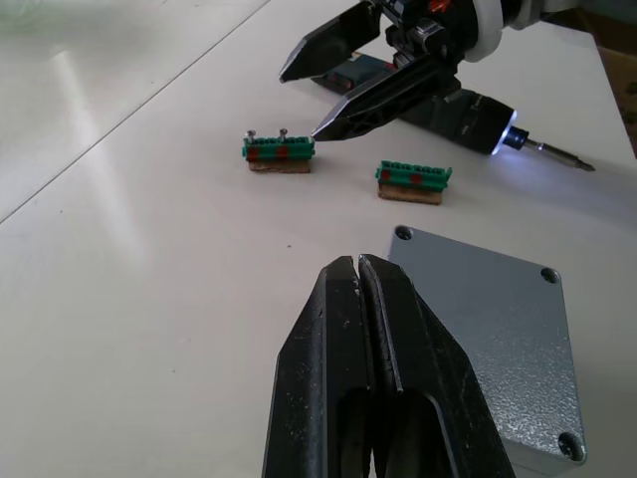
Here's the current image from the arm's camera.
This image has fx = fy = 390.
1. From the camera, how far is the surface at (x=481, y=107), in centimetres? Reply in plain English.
Along the camera's viewing axis, the surface at (x=481, y=107) is 28.7 cm out.
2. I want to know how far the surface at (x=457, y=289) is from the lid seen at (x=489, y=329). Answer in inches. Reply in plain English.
Measured point to point, the surface at (x=457, y=289) and the lid seen at (x=489, y=329) are 0.7 in apart.
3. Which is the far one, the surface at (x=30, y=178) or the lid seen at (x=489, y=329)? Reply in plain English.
Of the surface at (x=30, y=178) and the lid seen at (x=489, y=329), the camera is farther from the surface at (x=30, y=178).
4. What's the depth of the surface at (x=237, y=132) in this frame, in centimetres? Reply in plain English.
From the viewpoint of this photo, the surface at (x=237, y=132) is 29.5 cm away.
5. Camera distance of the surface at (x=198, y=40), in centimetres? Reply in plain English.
The estimated depth of the surface at (x=198, y=40) from the camera is 38.5 cm.
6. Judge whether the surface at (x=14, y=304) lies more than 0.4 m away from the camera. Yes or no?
No.
